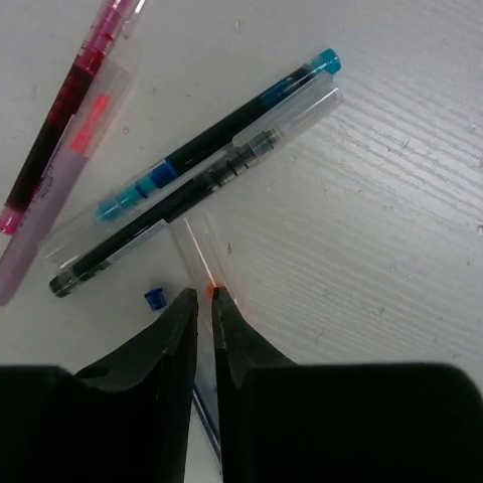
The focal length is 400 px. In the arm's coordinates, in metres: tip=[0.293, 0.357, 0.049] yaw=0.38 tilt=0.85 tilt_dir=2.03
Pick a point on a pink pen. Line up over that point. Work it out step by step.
Pink pen: at (84, 135)
Going straight down, the gripper lands at: (210, 289)
Offset right in the picture: about -0.049 m
Offset up in the picture: about 0.064 m
Picture right, in the arm's axes = (cos(yaw), sin(yaw)) = (cos(0.38), sin(0.38)) = (0.929, 0.371)
Picture up, in the arm's axes = (-sin(yaw), cos(yaw)) = (-0.371, 0.929)
Move = offset right * picture right + offset up * picture up = -0.049 * (0.929, 0.371) + 0.064 * (-0.371, 0.929) = (-0.069, 0.041) m
Target = tip + move = (0.293, 0.357) + (-0.069, 0.041) = (0.224, 0.398) m
Distance to move = sqrt((-0.069)^2 + 0.041^2) = 0.080 m
Lined up to begin with (within 0.02 m)? 0.080 >= 0.02, so no
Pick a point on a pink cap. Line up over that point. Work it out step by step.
Pink cap: at (8, 221)
Going straight down, the gripper lands at: (210, 289)
Offset right in the picture: about -0.085 m
Offset up in the picture: about 0.030 m
Picture right, in the arm's axes = (cos(yaw), sin(yaw)) = (cos(0.38), sin(0.38)) = (0.929, 0.371)
Picture up, in the arm's axes = (-sin(yaw), cos(yaw)) = (-0.371, 0.929)
Move = offset right * picture right + offset up * picture up = -0.085 * (0.929, 0.371) + 0.030 * (-0.371, 0.929) = (-0.090, -0.004) m
Target = tip + move = (0.293, 0.357) + (-0.090, -0.004) = (0.203, 0.353) m
Distance to move = sqrt((-0.090)^2 + (-0.004)^2) = 0.090 m
Lined up to begin with (within 0.02 m)? 0.090 >= 0.02, so no
